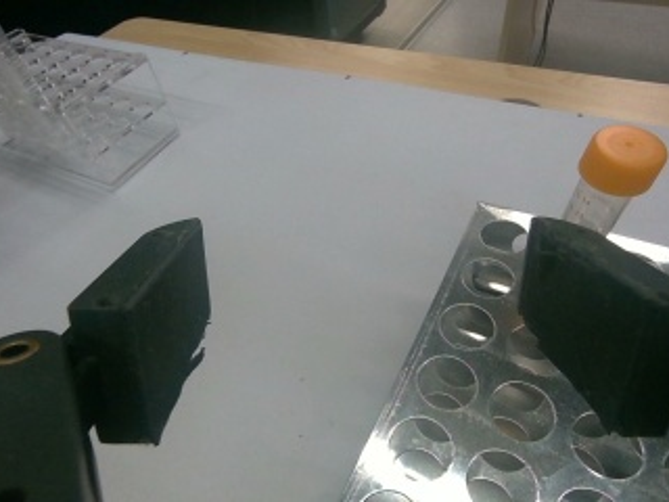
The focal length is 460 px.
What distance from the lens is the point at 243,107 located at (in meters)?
0.411

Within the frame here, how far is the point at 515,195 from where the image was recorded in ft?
0.990

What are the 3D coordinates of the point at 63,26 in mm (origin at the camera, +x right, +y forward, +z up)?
(-729, 1210, 606)

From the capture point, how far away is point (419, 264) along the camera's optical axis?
0.273 meters

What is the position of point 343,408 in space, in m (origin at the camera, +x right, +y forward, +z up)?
(0.005, 0.220, -0.077)

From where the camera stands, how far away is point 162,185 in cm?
34.9

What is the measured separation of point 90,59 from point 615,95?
44.0 centimetres

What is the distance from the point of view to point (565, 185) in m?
0.303

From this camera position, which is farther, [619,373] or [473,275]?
[473,275]

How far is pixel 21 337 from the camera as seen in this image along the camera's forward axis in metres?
0.069

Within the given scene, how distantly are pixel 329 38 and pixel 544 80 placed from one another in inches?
54.57

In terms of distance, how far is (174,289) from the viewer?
0.083m

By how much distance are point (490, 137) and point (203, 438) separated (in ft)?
0.929

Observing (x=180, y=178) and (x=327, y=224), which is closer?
(x=327, y=224)

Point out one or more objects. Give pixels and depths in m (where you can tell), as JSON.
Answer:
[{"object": "clear rack", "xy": [67, 116]}, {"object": "standing tube", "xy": [611, 183], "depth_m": 0.134}, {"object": "metal rack", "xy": [504, 398], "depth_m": 0.141}]

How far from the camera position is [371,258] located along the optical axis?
280mm

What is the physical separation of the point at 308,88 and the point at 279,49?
0.141 meters

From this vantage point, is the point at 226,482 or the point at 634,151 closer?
the point at 634,151
